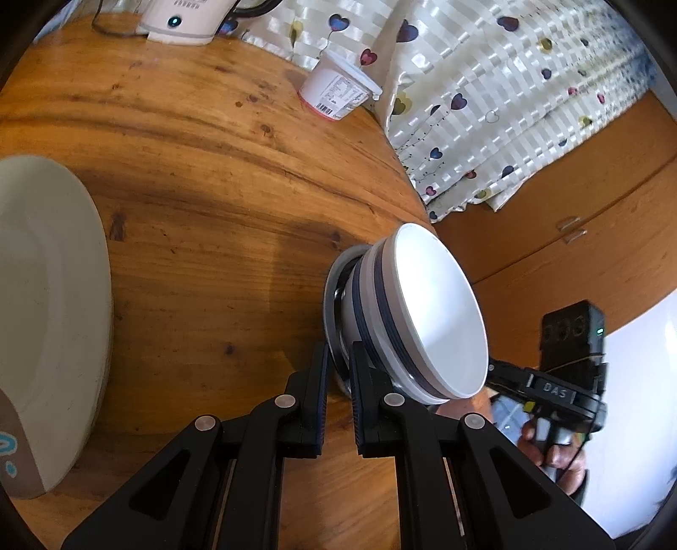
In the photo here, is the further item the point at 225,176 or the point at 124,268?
the point at 225,176

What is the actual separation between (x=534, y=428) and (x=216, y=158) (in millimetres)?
349

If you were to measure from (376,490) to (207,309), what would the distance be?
0.167 m

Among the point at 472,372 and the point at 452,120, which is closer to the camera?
the point at 472,372

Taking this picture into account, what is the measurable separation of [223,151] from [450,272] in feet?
0.658

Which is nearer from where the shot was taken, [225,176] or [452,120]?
[225,176]

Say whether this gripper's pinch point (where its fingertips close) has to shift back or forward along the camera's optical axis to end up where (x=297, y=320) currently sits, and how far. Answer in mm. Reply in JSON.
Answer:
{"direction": "forward", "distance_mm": 35}

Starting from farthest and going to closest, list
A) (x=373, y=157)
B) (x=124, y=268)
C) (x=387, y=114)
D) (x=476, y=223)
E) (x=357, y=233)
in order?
1. (x=476, y=223)
2. (x=387, y=114)
3. (x=373, y=157)
4. (x=357, y=233)
5. (x=124, y=268)

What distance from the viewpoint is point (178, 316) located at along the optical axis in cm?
11.5

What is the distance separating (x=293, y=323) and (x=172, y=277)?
80 mm

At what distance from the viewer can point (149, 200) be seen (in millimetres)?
123

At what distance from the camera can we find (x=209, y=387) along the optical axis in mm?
111

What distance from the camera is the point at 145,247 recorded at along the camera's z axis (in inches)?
4.48

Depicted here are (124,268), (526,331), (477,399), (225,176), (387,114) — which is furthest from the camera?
(526,331)

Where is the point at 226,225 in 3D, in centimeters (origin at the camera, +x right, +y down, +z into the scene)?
(-7.2, -3.8, 15.6)

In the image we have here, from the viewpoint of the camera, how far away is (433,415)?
0.072 m

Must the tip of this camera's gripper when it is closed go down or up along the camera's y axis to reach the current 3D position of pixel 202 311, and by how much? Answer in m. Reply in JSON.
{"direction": "up", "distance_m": 0.020}

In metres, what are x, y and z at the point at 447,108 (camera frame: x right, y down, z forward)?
(0.353, -0.557, 0.631)

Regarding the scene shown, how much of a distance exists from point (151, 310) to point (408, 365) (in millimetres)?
127

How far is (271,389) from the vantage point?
133 millimetres

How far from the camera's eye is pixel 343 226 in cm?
24.4

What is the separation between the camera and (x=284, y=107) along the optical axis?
10.93 inches

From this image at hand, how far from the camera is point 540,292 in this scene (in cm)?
72.7

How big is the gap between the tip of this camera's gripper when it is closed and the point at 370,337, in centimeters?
2.5

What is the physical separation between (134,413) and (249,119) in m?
0.266

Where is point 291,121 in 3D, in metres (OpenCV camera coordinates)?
(-0.055, -0.200, 0.272)

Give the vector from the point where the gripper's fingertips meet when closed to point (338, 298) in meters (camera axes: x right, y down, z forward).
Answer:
(0.001, -0.027, 0.008)
